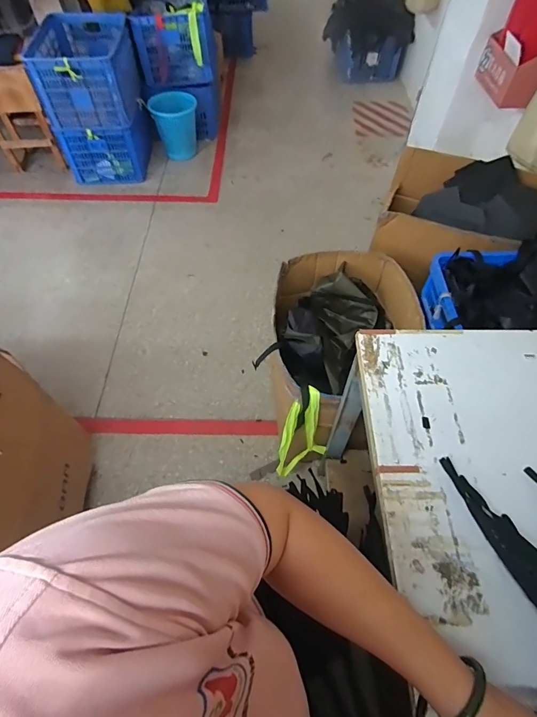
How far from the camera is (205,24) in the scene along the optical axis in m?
1.950

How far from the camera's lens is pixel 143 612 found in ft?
0.597

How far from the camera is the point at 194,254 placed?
1.822 metres

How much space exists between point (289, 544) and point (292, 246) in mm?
1689

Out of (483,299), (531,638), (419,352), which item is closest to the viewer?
(531,638)

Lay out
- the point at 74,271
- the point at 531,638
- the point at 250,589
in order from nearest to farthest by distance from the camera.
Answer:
1. the point at 250,589
2. the point at 531,638
3. the point at 74,271

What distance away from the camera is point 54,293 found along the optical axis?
1778 millimetres

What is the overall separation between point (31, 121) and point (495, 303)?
95.44 inches

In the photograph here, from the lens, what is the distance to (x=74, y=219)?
1.956 meters

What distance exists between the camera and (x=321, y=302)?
127.5 cm

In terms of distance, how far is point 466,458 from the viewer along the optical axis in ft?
1.941

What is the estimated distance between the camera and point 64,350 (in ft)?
5.085

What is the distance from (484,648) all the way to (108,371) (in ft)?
4.583

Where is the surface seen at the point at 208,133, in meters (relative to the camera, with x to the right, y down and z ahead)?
(-0.368, -1.375, 2.334)

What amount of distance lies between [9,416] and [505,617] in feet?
2.996

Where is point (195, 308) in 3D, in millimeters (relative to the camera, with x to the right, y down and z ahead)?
(-326, -224, 1692)

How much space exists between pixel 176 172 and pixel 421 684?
236.5cm

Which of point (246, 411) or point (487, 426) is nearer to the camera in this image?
point (487, 426)

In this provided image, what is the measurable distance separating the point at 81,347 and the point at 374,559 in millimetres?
1389

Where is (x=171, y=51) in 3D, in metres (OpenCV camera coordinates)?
(-0.513, -1.625, 2.016)

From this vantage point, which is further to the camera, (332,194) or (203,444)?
(332,194)

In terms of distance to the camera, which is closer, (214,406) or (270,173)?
(214,406)

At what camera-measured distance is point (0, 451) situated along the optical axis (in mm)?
713
